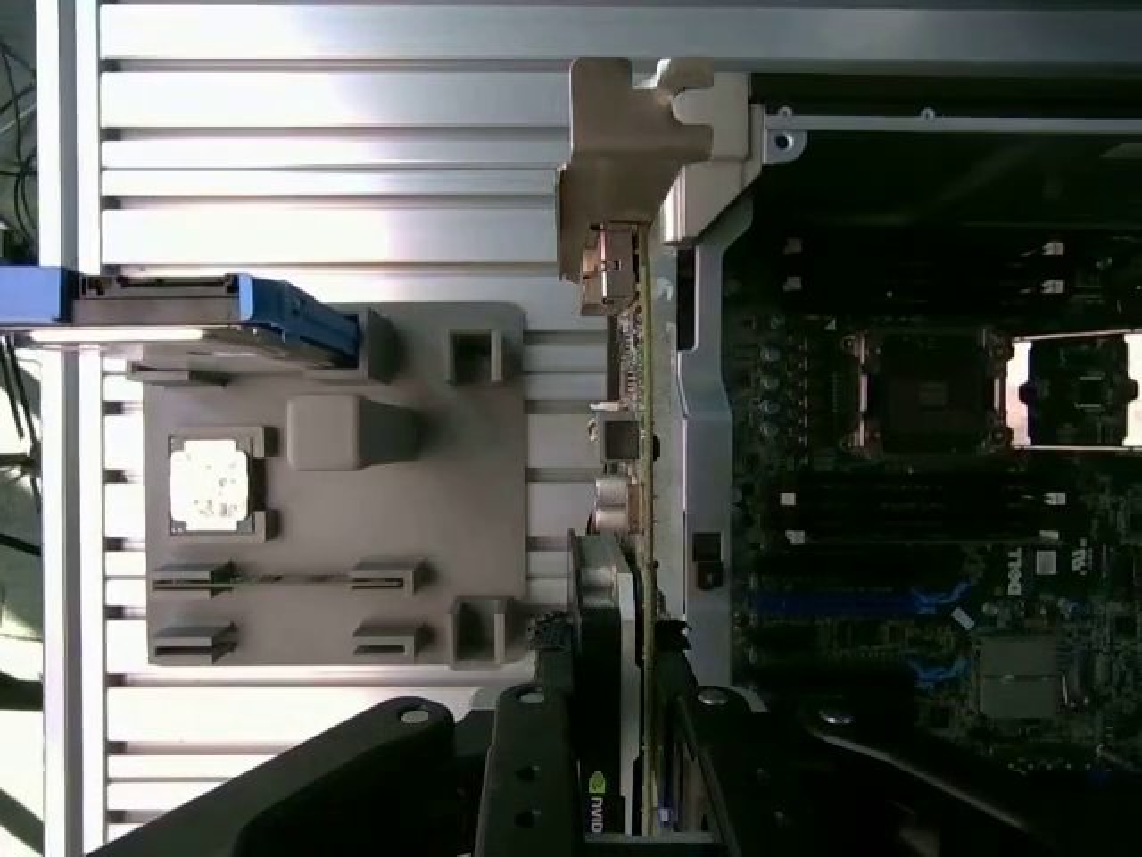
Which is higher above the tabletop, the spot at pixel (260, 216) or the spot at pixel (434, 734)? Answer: The spot at pixel (434, 734).
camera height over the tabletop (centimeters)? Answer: Around 40.5 centimetres.
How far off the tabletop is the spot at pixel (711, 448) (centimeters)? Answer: Around 16.5 centimetres.
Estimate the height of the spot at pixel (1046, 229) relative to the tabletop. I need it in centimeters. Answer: Around 1.8 centimetres.
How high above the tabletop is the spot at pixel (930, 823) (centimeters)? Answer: Around 31.9 centimetres.
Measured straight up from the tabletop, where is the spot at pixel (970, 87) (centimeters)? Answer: Around 16.3 centimetres.
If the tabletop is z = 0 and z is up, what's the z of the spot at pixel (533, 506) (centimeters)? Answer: Around 0.0 centimetres.
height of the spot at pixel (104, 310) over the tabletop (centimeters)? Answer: Around 15.5 centimetres.
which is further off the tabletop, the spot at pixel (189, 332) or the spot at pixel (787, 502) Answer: The spot at pixel (189, 332).
